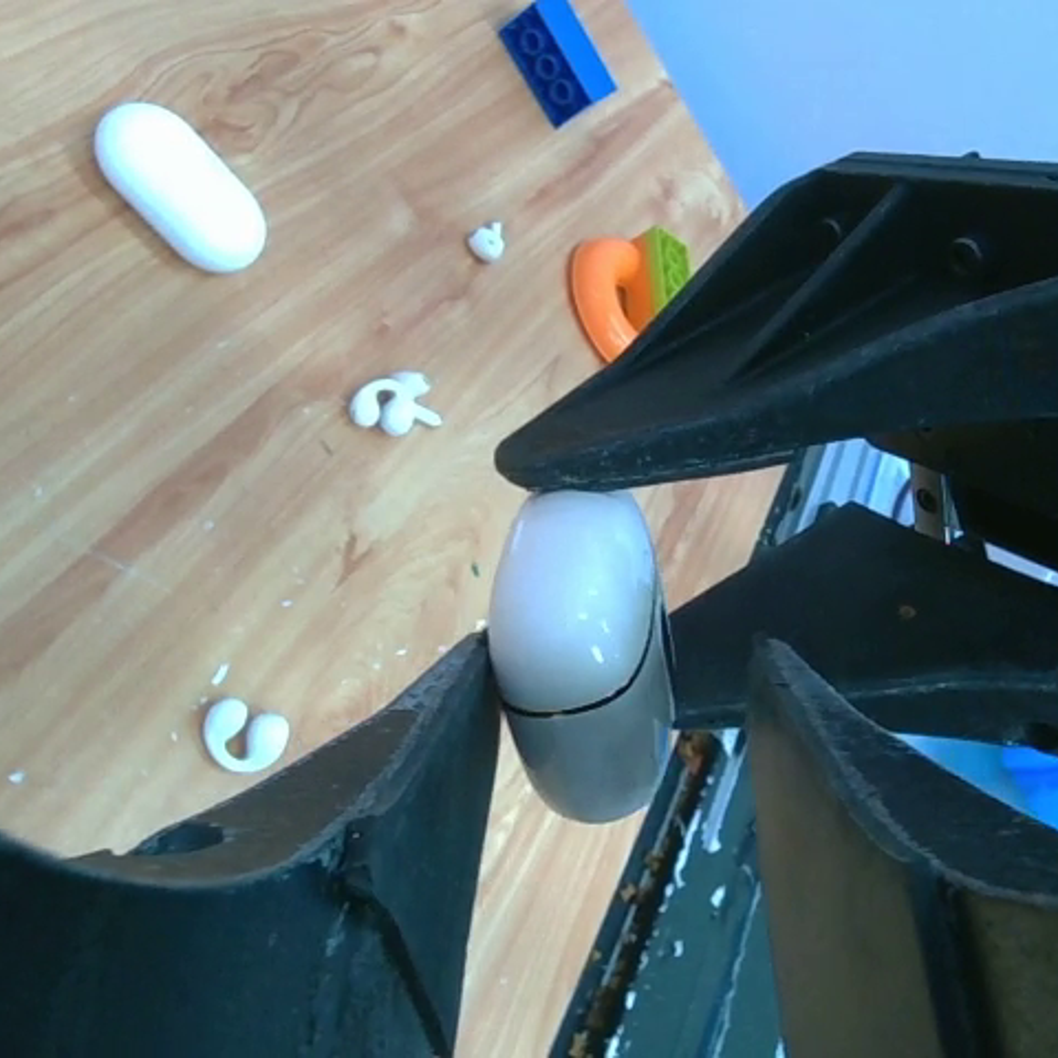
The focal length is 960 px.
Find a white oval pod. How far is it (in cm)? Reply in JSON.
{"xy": [578, 607], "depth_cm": 13.2}
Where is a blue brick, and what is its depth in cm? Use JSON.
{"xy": [541, 54], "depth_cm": 56.2}
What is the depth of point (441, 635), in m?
0.42
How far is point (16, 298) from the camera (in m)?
0.31
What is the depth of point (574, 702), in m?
0.13
